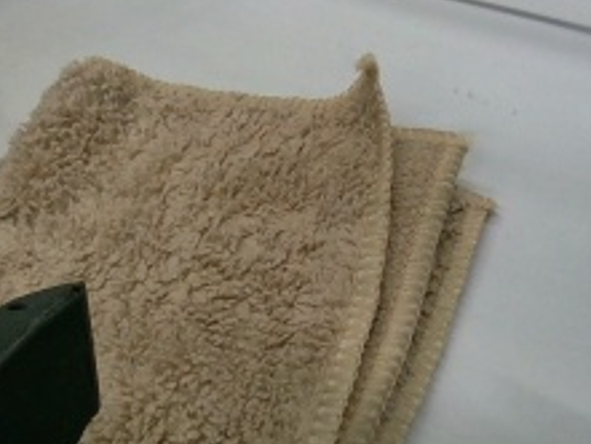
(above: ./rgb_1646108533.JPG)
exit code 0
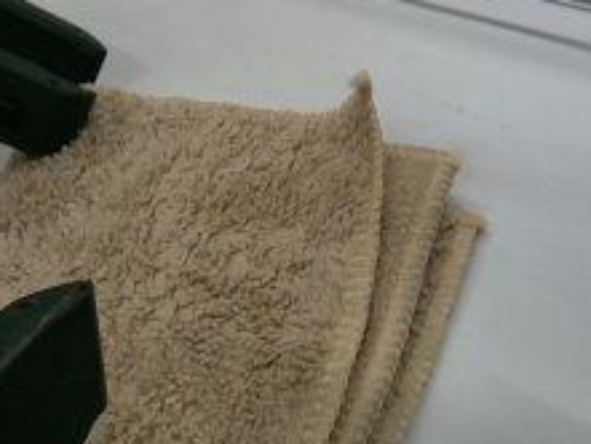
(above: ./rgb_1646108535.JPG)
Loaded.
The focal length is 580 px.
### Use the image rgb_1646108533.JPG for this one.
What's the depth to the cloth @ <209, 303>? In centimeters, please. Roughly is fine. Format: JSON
{"estimate_cm": 14}

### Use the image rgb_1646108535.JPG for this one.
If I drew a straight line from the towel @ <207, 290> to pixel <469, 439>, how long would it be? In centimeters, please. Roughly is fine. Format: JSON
{"estimate_cm": 7}

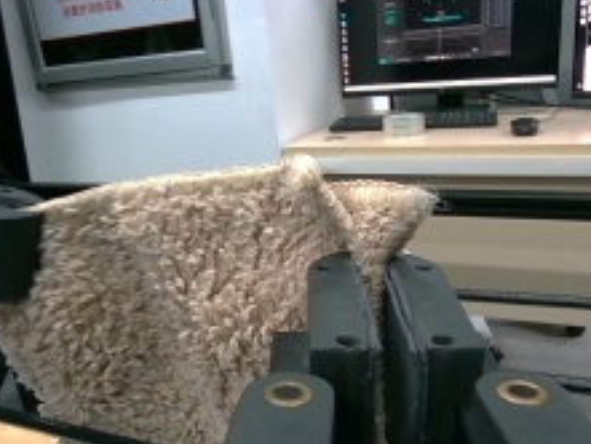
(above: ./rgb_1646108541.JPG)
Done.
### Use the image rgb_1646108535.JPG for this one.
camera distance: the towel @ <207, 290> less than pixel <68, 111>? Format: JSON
{"estimate": true}

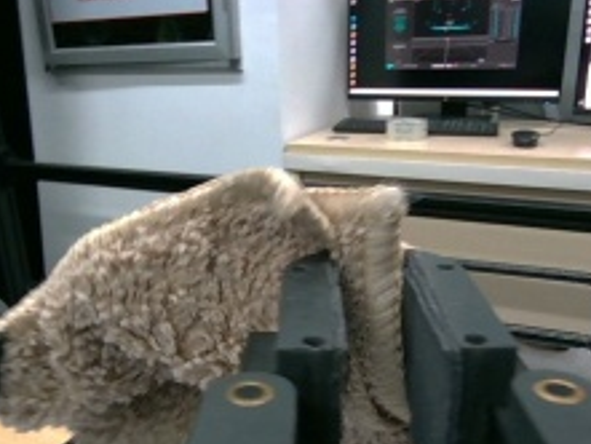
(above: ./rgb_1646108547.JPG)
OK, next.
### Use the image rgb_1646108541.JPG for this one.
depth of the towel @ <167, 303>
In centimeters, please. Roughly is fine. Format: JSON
{"estimate_cm": 15}

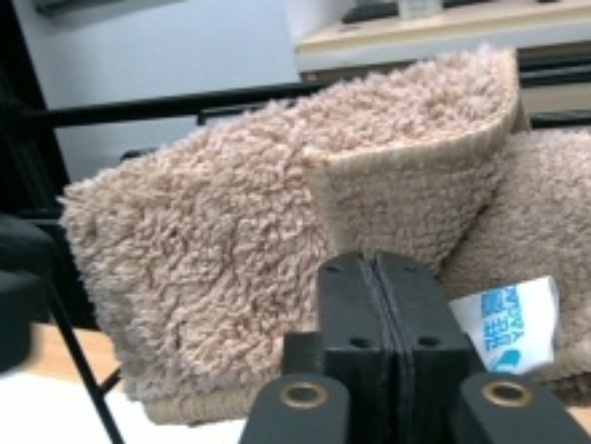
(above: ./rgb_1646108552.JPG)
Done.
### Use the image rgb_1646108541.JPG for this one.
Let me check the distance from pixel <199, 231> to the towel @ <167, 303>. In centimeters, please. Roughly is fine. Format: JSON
{"estimate_cm": 2}

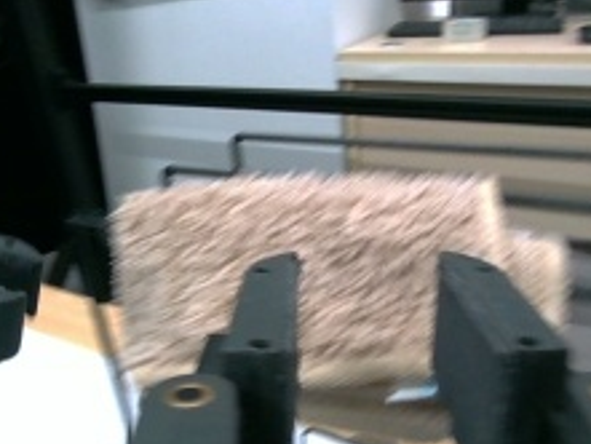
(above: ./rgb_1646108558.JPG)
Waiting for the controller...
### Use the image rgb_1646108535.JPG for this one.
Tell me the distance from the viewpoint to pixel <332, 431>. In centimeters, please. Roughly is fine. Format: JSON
{"estimate_cm": 12}

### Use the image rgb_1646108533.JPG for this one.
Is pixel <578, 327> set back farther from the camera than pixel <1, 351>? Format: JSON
{"estimate": true}

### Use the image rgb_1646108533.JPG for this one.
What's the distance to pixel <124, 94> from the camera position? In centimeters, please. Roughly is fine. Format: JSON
{"estimate_cm": 19}

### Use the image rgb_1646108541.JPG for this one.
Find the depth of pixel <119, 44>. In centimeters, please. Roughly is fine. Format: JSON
{"estimate_cm": 152}

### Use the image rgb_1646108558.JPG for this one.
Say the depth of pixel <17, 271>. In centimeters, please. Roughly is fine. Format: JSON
{"estimate_cm": 18}

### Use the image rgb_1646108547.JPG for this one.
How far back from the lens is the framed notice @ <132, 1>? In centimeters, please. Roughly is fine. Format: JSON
{"estimate_cm": 151}

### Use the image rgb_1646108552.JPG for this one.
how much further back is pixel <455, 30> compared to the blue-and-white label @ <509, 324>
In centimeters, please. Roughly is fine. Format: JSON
{"estimate_cm": 109}

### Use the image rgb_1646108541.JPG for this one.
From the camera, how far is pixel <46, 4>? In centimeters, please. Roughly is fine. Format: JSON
{"estimate_cm": 158}

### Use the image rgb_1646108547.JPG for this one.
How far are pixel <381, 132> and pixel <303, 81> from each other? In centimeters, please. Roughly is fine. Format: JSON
{"estimate_cm": 24}

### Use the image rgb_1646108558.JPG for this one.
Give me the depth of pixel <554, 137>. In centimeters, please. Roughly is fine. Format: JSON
{"estimate_cm": 127}

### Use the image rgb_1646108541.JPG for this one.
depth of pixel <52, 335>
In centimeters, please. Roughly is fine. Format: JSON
{"estimate_cm": 16}

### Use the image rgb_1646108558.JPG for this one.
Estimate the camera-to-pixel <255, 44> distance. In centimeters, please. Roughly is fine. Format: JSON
{"estimate_cm": 152}

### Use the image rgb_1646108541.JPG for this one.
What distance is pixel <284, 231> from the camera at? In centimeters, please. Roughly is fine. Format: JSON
{"estimate_cm": 12}

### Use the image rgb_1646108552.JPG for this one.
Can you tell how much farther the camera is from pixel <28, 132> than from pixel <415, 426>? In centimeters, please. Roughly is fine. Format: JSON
{"estimate_cm": 143}

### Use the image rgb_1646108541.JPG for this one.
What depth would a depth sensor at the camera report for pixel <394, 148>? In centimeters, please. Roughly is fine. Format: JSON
{"estimate_cm": 134}

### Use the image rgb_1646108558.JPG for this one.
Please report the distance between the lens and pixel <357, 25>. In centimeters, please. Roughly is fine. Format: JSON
{"estimate_cm": 151}

